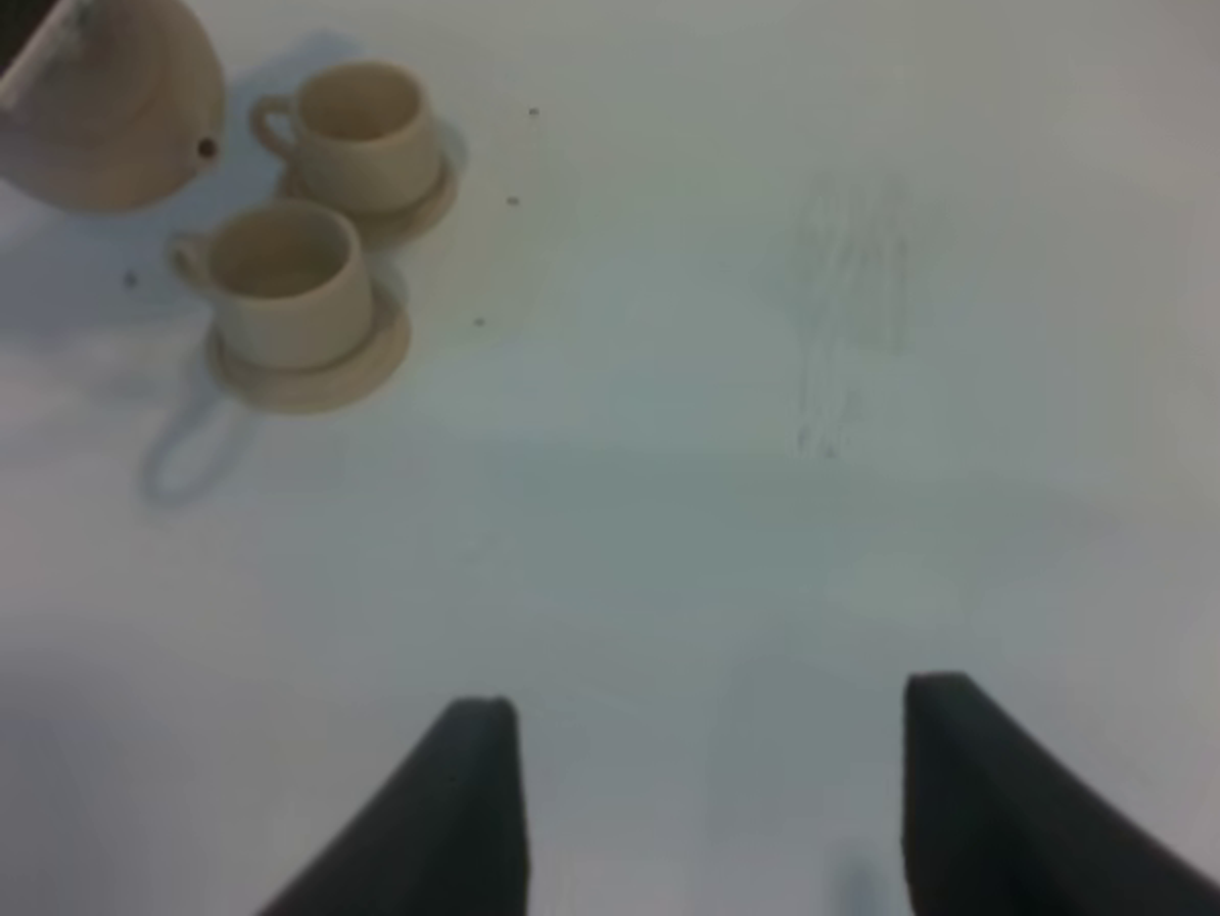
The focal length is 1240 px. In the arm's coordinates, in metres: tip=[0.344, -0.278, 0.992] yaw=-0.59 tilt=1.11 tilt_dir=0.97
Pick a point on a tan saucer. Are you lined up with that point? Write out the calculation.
Tan saucer: at (293, 393)
Where the gripper would land if it went straight down: below the image
Gap right in the image ≈ -0.119 m
Gap up in the image ≈ 0.259 m
Image right, in the arm's axes = (cos(yaw), sin(yaw)) = (cos(-0.59), sin(-0.59)) = (0.831, -0.556)
Image up, in the arm's axes = (-sin(yaw), cos(yaw)) = (0.556, 0.831)
Move = gap right * image right + gap up * image up = -0.119 * (0.831, -0.556) + 0.259 * (0.556, 0.831) = (0.045, 0.281) m
Target = tip + move = (0.344, -0.278) + (0.045, 0.281) = (0.389, 0.003) m
Distance to move = sqrt(0.045^2 + 0.281^2) = 0.285 m
Lined up (within 0.02 m)? 0.285 >= 0.02, so no
